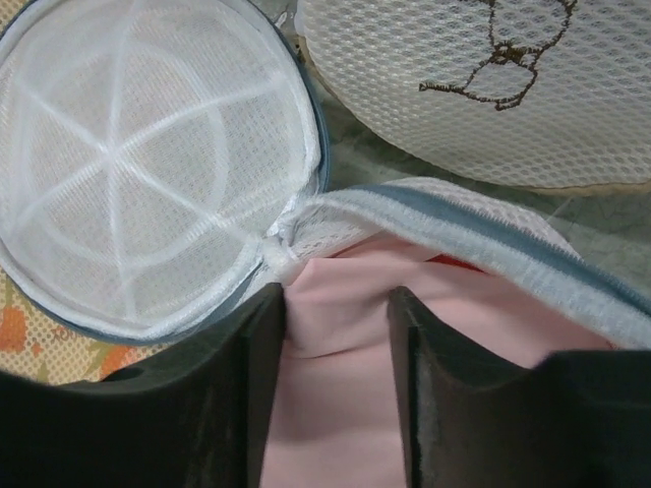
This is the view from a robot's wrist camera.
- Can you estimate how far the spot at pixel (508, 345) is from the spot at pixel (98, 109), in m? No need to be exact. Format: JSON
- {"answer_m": 0.18}
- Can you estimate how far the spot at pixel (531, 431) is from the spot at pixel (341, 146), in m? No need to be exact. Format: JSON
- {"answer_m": 0.21}
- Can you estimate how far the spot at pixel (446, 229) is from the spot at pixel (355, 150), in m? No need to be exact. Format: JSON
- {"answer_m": 0.12}
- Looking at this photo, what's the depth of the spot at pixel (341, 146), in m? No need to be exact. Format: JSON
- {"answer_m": 0.23}
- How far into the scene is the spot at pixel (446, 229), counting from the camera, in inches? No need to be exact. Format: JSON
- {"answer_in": 4}
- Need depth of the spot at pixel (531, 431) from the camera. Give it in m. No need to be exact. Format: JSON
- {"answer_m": 0.03}
